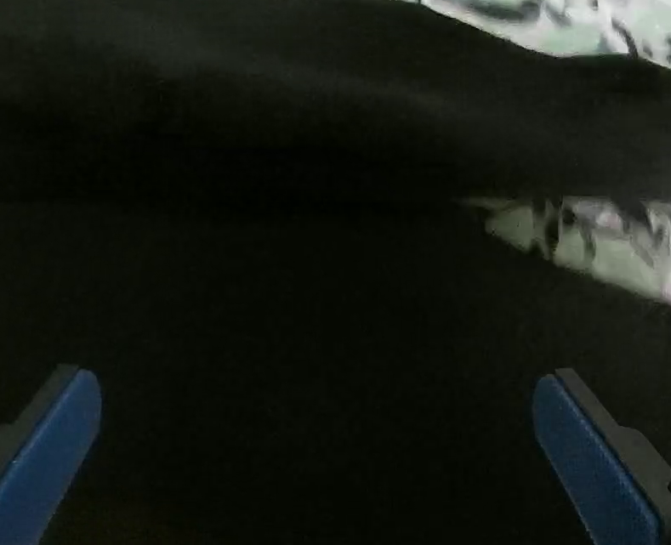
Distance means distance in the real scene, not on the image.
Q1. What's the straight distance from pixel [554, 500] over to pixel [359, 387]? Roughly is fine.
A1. 10 centimetres

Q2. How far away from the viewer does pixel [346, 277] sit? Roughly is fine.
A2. 22 centimetres

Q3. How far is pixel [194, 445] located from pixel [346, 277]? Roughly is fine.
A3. 10 centimetres

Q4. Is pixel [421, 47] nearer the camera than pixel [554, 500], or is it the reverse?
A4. Pixel [554, 500]

